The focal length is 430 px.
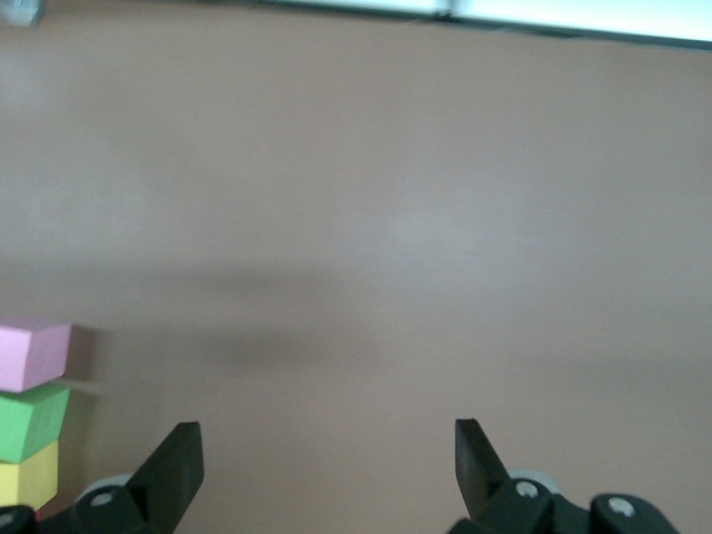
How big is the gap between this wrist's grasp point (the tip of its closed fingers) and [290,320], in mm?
339

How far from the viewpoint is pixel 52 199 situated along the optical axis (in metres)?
0.48

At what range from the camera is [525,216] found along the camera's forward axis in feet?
1.62

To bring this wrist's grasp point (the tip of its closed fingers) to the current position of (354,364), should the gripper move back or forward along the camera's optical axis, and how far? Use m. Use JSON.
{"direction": "forward", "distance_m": 0.336}

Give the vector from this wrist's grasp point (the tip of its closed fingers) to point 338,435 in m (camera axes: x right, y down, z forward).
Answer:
(-0.013, 0.136, 0.339)

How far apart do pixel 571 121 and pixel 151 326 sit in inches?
21.10

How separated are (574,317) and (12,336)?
601 millimetres

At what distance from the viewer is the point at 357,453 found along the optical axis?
1.653 feet

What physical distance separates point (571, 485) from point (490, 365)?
17.8 cm

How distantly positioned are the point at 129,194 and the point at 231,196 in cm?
11.7

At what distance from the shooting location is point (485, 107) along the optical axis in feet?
1.60

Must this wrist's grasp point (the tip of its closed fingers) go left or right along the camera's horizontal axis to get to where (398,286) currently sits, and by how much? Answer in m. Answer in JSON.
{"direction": "right", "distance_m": 0.057}

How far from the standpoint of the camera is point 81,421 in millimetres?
497

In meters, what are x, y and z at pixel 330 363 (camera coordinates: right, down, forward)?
(-0.032, 0.109, 0.499)

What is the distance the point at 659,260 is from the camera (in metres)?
0.50

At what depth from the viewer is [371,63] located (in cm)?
48.4

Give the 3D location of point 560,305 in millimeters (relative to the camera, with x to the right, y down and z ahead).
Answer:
(235, 43, 500)

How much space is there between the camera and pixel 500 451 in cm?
50.6

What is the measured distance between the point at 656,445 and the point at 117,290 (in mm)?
660

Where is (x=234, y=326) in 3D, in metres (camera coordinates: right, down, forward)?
(-0.143, 0.066, 0.495)

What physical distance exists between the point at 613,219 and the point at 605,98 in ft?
0.46

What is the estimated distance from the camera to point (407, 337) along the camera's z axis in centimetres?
49.9
